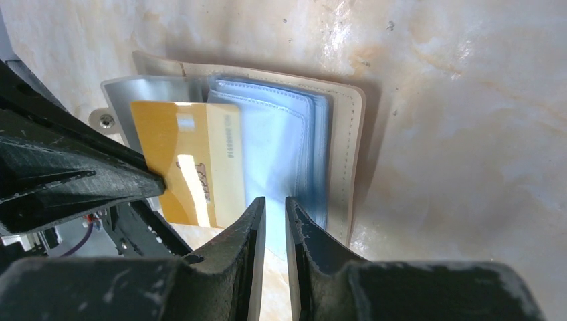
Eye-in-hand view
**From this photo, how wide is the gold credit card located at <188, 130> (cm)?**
5.2 cm

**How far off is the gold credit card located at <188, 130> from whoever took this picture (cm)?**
14.6 cm

